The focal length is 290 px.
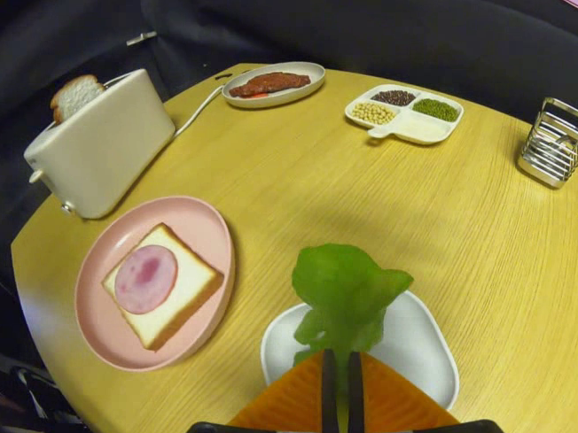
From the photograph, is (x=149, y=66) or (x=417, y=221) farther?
(x=149, y=66)

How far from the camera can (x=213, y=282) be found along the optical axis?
24.7cm

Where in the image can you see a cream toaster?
(104, 143)

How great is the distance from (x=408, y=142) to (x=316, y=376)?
0.349 metres

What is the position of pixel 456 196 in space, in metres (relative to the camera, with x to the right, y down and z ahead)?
(0.181, -0.030, 0.281)

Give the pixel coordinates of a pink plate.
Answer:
(95,329)

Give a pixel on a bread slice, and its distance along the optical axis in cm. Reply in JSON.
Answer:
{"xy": [183, 285], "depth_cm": 24.6}

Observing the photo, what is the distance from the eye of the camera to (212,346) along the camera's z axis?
22.9cm

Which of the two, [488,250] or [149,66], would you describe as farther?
[149,66]

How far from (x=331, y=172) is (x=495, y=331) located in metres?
0.264

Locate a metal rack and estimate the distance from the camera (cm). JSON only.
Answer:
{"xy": [553, 143], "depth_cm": 23.6}

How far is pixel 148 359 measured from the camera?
0.217 metres

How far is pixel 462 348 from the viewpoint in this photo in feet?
0.581

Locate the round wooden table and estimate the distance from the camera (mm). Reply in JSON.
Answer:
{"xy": [525, 285], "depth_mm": 194}

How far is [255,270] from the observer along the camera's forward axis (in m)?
0.273

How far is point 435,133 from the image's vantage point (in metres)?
0.341

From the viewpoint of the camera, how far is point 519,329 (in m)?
0.169

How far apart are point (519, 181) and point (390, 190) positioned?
0.172 m

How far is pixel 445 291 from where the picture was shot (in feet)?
0.704

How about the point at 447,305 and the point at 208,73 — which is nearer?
the point at 447,305

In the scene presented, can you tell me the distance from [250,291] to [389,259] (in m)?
0.133

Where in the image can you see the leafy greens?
(343, 289)

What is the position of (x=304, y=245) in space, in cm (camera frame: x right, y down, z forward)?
(1.5, 3.2, 28.0)
